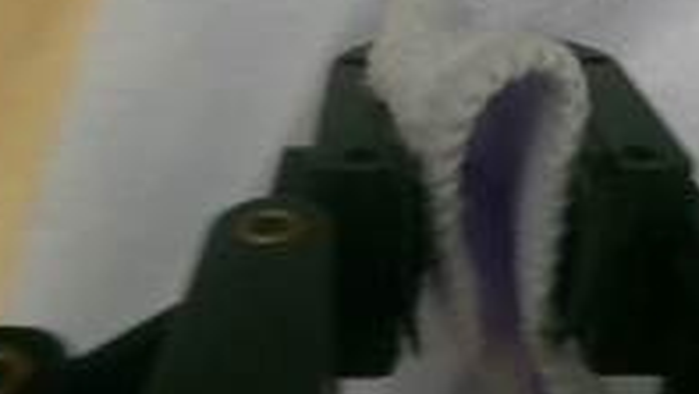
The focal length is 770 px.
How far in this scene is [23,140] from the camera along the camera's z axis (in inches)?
5.96

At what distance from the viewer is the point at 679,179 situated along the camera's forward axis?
0.078m

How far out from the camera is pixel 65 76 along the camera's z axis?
0.502 feet

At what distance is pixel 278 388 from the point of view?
0.061m

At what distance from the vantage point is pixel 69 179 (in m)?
0.141

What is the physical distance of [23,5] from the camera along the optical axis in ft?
0.525

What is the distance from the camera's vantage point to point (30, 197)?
0.474 ft
